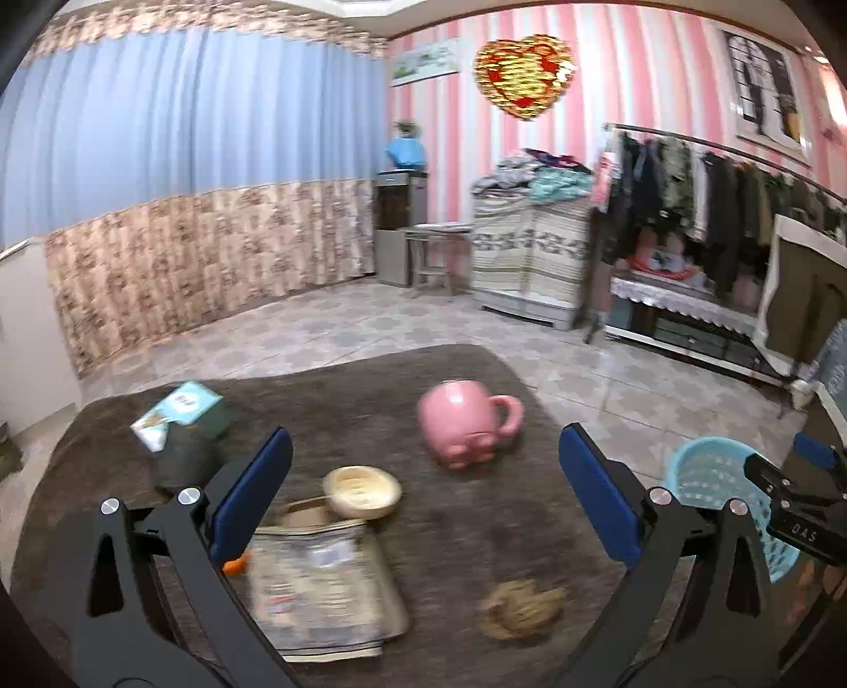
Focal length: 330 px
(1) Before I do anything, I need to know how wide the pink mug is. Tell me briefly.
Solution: About 8.1 cm.
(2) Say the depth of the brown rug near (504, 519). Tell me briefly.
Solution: I'd estimate 25.0 cm.
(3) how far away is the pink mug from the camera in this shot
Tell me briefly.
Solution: It's about 30.6 cm away.
